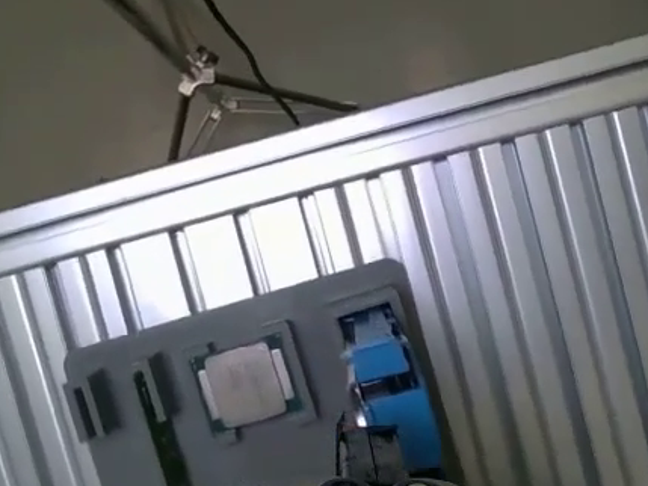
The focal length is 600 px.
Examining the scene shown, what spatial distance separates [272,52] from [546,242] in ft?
3.093

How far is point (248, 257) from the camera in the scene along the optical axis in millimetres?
357

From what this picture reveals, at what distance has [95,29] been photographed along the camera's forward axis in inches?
47.60

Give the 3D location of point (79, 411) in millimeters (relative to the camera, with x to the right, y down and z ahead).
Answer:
(-135, 93, 323)

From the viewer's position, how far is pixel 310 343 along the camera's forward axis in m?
0.345

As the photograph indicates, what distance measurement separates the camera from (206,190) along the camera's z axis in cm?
35.9

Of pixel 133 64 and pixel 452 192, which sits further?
pixel 133 64

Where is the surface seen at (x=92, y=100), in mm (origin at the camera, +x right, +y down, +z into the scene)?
(-461, -285, 1201)

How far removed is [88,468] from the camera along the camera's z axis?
349mm

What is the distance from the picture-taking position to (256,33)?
119.2 centimetres

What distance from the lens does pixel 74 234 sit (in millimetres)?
359

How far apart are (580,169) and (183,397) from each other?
0.886 feet

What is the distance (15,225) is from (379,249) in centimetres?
22.0

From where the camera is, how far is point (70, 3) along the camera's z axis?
1.215 m

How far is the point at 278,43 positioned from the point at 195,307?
0.940m

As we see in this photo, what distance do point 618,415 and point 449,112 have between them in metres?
0.206

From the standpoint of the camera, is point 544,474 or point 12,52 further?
point 12,52

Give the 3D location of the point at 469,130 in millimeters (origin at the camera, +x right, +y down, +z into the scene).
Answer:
(86, -67, 361)

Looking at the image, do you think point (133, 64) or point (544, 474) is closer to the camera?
point (544, 474)

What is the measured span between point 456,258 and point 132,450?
22.1cm

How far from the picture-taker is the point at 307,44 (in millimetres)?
1189
